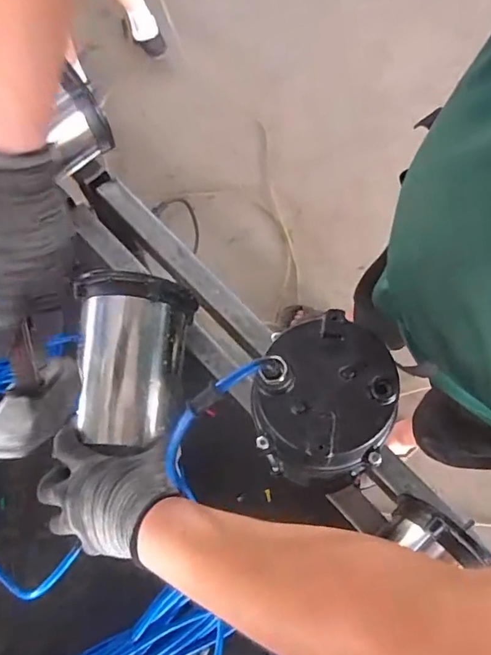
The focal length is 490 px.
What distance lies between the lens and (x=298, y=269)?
1591mm

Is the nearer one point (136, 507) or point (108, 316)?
point (136, 507)

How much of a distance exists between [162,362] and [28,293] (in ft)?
0.795

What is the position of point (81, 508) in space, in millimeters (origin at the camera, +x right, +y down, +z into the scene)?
(-151, 173, 441)

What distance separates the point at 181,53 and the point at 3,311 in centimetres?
183.9

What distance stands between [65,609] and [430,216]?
0.578 m

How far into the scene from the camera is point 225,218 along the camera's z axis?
167.4cm

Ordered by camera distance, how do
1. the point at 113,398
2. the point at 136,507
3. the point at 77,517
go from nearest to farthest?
the point at 136,507, the point at 77,517, the point at 113,398

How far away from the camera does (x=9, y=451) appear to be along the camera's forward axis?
1.059 feet

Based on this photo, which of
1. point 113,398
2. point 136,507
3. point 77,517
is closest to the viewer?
point 136,507

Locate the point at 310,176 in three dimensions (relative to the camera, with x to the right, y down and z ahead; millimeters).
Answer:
(237, -500, 1814)

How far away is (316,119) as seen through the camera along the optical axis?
1.922 m

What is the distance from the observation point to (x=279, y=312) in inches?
60.49

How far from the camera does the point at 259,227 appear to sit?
1676 mm

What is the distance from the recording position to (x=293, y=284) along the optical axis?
1.576 metres

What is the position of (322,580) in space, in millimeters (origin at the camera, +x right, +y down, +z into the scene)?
(45, 149, 261)

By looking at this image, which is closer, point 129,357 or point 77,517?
point 77,517

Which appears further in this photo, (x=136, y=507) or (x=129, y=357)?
(x=129, y=357)

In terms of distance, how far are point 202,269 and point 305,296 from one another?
89.2 cm

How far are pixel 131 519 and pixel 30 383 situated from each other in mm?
133

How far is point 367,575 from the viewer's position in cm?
25.5

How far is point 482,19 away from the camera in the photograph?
6.309 ft

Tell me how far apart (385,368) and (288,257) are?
126.4 cm
